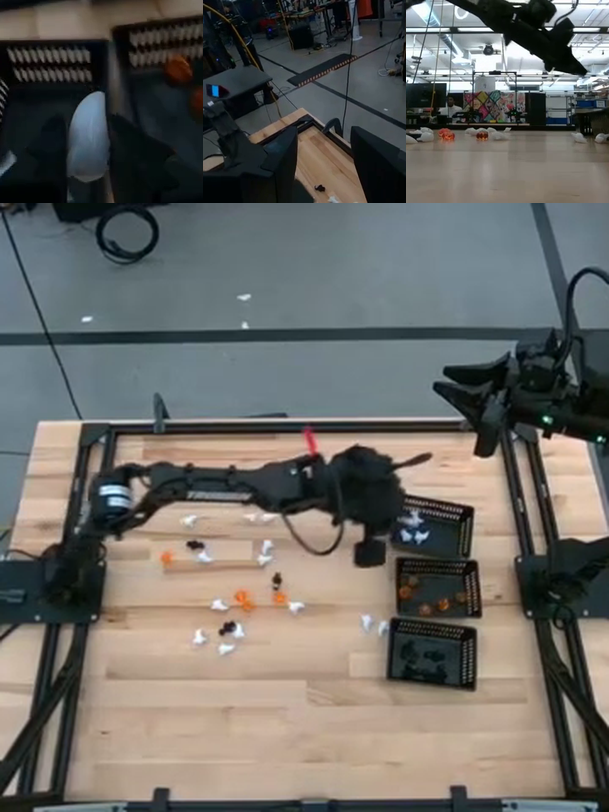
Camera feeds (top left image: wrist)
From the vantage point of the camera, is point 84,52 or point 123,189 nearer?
point 123,189

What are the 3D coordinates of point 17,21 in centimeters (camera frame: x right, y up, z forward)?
(-9.9, 9.4, 35.0)

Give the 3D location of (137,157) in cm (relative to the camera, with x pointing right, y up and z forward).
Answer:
(0.8, -1.3, 7.7)

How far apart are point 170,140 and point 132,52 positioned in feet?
0.282

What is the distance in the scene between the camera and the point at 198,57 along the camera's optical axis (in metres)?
0.303

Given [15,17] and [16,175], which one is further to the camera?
[15,17]

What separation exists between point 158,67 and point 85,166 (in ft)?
0.722

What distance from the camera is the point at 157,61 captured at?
0.302 metres

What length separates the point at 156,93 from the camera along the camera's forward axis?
0.290 m

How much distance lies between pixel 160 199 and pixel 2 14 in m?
0.345

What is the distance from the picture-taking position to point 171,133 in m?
0.270

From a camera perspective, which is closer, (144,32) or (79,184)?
(79,184)

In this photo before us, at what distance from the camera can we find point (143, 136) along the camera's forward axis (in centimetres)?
8.9

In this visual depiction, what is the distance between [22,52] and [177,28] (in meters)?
0.142

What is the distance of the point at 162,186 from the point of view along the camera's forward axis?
6.5 centimetres

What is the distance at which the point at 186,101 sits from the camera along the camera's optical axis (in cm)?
28.5

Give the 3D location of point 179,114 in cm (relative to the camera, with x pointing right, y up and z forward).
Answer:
(6.7, -1.1, 27.9)

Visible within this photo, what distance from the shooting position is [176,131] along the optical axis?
0.272 meters

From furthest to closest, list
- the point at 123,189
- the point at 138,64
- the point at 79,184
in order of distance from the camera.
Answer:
the point at 138,64 → the point at 79,184 → the point at 123,189

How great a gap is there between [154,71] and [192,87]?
0.122 ft

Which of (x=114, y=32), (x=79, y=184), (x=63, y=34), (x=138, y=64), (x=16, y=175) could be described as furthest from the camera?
(x=63, y=34)

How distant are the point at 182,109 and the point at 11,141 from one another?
0.153m

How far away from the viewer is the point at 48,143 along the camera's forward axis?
0.264 ft
